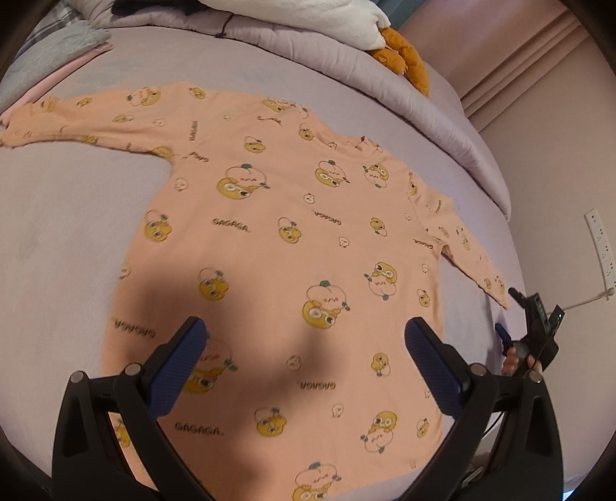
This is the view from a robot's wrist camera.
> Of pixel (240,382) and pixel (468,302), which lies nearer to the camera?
Pixel (240,382)
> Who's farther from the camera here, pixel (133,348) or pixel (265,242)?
Pixel (265,242)
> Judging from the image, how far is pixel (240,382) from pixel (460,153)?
Roughly 0.734 metres
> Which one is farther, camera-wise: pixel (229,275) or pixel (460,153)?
Pixel (460,153)
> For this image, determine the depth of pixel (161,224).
Roughly 0.172 metres
